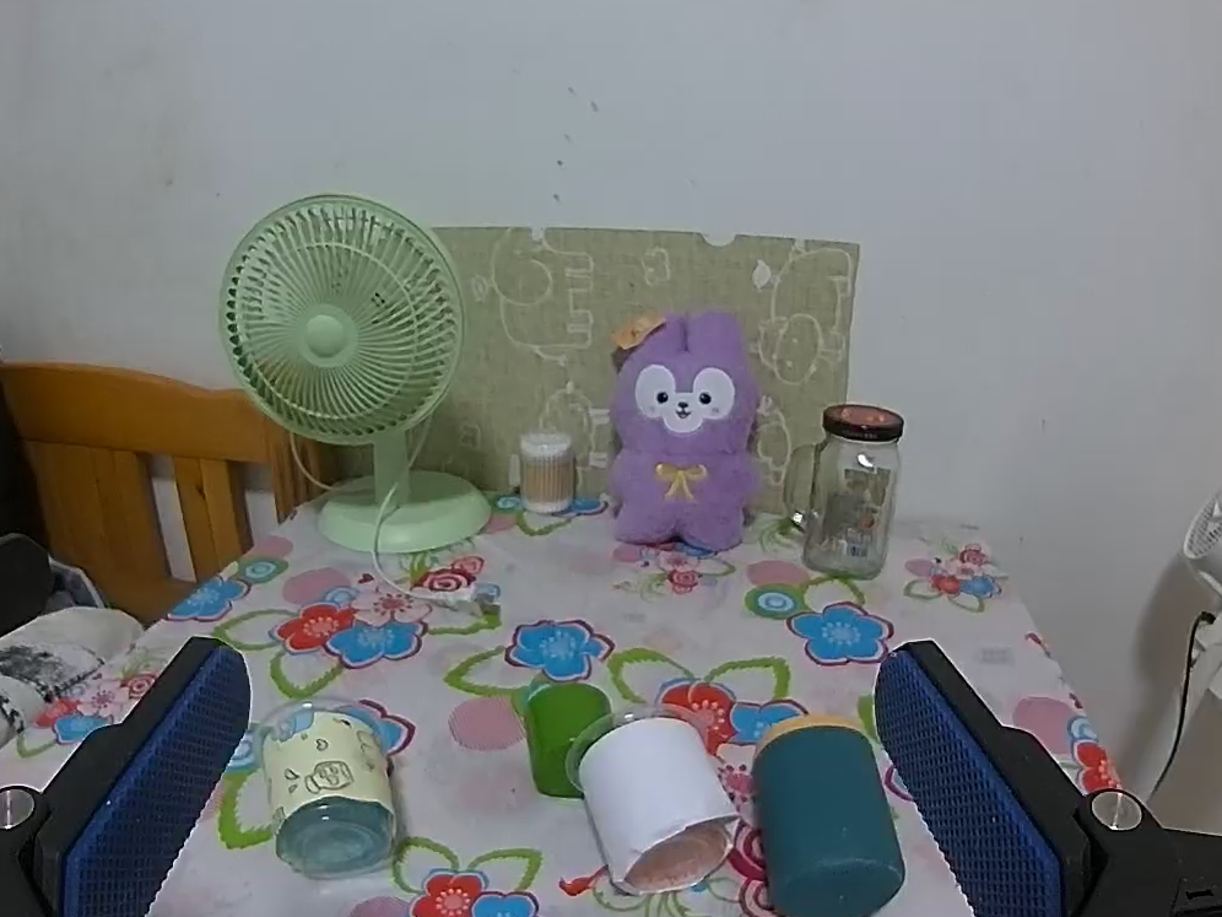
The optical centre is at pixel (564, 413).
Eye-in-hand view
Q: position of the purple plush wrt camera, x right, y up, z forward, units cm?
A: (11.5, 3.1, 68.6)
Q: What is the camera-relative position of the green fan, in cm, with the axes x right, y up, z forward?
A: (-18.0, 10.8, 58.6)
